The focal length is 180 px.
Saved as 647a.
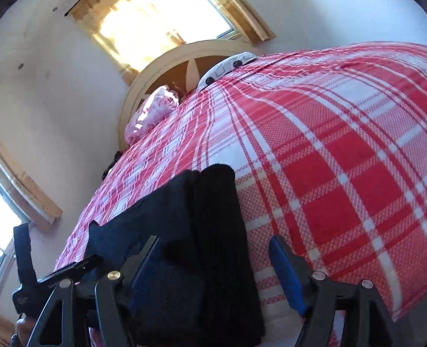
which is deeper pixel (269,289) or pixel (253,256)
Pixel (253,256)

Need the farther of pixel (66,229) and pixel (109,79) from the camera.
Pixel (109,79)

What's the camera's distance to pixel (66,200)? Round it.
About 1.5 meters

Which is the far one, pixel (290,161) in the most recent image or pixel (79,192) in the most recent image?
Pixel (79,192) in the most recent image

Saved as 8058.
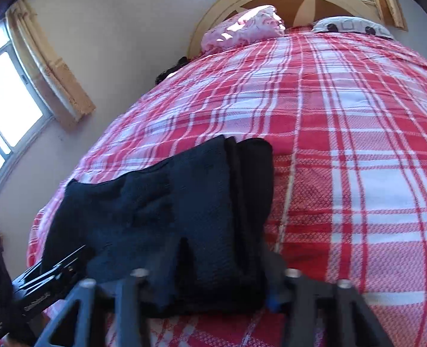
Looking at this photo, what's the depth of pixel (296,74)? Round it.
About 0.3 meters

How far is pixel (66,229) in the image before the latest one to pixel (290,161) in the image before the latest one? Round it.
About 2.0 meters

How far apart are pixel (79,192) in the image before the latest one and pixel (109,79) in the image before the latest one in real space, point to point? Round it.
About 1.3 meters

